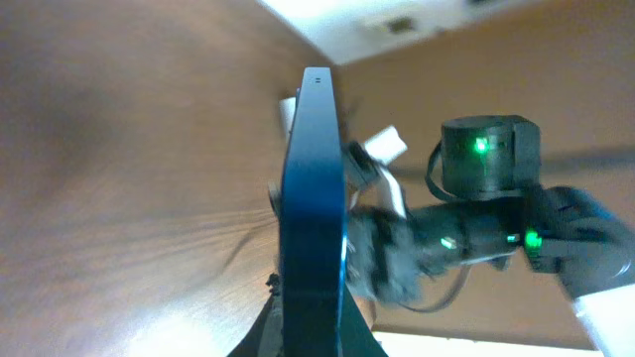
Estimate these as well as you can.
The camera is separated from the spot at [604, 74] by 722mm.
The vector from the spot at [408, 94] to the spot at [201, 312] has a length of 792mm.
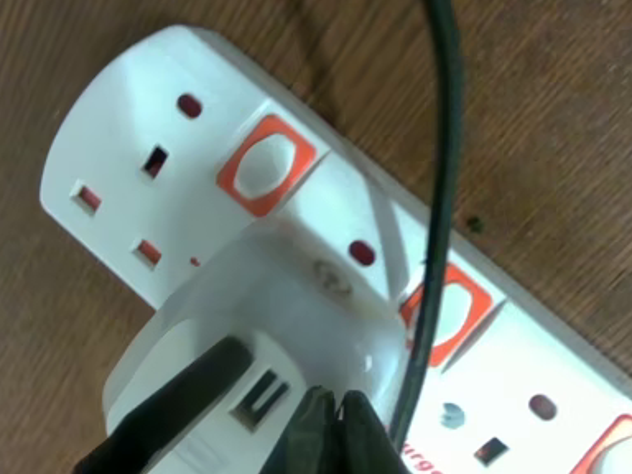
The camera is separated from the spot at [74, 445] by 214mm.
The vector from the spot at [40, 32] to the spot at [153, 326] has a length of 115mm.
